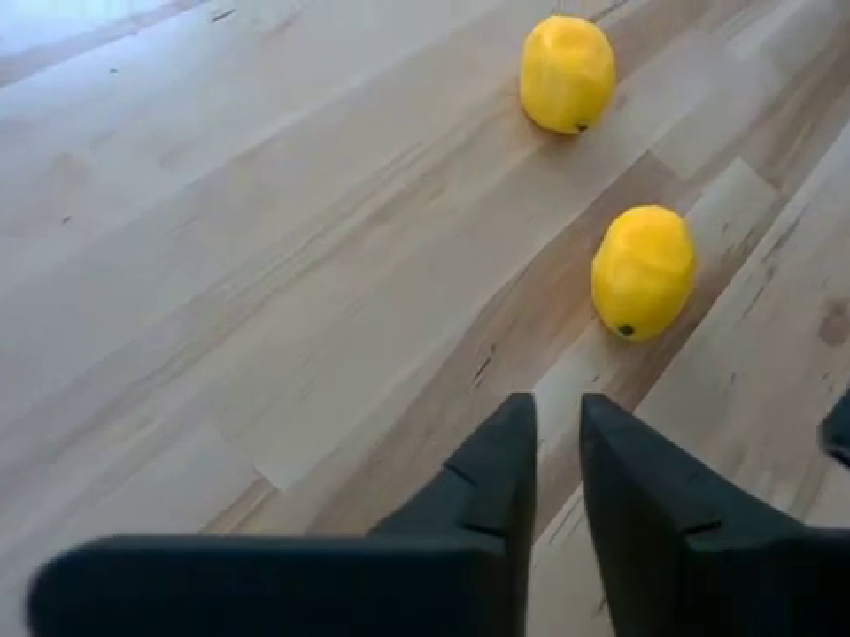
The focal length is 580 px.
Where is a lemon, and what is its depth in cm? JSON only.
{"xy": [645, 259], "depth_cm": 25.6}
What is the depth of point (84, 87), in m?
0.264
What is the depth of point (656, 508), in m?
0.064
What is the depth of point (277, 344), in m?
0.242
